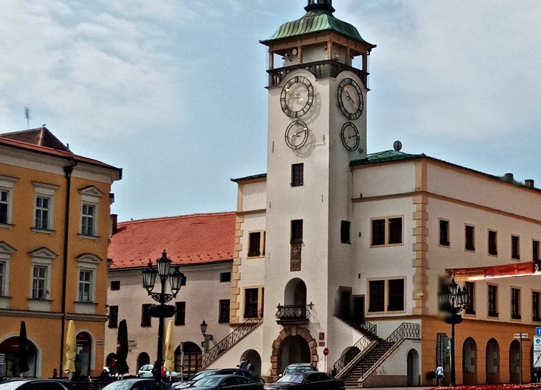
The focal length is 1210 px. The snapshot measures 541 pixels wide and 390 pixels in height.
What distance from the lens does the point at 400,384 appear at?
63.5m

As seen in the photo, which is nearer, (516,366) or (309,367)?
(309,367)

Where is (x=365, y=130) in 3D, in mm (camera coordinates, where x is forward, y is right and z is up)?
(71156, 5599, 3826)

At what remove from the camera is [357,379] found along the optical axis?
205ft

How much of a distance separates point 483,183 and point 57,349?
90.5 feet

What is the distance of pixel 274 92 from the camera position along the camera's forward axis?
235 feet

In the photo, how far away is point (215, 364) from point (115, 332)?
12532 mm

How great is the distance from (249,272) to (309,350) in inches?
268

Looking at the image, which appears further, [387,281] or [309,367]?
[387,281]

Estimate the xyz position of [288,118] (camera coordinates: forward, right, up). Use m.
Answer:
(70.65, 1.06, 4.48)

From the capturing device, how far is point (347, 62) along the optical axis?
70.8 m

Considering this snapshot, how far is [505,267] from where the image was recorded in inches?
2509

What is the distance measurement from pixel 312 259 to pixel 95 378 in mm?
16137

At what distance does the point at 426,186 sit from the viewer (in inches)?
2624

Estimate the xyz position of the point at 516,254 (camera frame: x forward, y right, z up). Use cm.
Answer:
(7560, 1564, -379)

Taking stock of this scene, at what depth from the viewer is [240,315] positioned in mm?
71434

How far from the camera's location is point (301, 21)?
71615 mm

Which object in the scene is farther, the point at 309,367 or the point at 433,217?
the point at 433,217

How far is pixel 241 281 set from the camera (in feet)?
236

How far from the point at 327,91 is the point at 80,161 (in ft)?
49.5

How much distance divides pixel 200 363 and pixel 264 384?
17.1 meters
